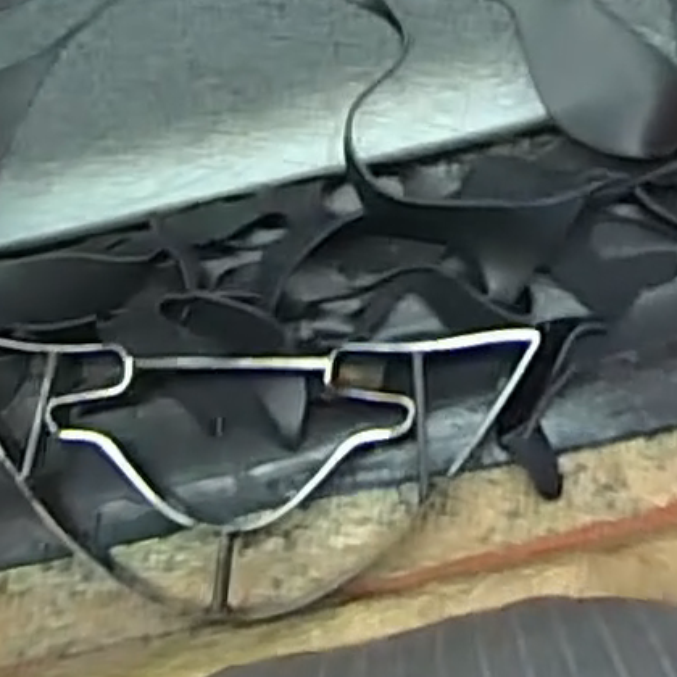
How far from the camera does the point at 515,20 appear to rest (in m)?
0.47

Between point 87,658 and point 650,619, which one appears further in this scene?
point 87,658

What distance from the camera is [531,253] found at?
1.600ft

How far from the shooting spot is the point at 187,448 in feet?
1.64

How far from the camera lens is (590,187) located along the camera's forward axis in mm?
474

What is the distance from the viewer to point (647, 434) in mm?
485

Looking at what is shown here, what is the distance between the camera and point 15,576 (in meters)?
0.50

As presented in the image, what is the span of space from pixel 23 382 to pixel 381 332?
0.17m

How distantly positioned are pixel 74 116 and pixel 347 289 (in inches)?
5.87

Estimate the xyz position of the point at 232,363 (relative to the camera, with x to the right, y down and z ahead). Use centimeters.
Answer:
(-4.6, 1.1, 46.7)

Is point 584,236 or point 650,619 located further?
point 584,236

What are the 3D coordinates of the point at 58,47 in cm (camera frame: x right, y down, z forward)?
(-12.8, -13.3, 48.0)

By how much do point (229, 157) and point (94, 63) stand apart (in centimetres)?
7.7

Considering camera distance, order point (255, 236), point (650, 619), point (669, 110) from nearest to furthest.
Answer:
1. point (650, 619)
2. point (669, 110)
3. point (255, 236)

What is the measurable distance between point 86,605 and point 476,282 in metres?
0.23

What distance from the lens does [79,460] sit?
507 millimetres

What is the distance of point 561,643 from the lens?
1.013 feet

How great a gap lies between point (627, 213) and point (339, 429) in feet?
0.55

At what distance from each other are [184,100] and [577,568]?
0.27 metres

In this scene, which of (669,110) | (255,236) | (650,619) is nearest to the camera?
(650,619)

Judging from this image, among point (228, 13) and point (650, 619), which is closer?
point (650, 619)

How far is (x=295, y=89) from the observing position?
477mm

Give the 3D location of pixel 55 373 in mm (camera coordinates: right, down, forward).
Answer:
(-127, 15, 481)
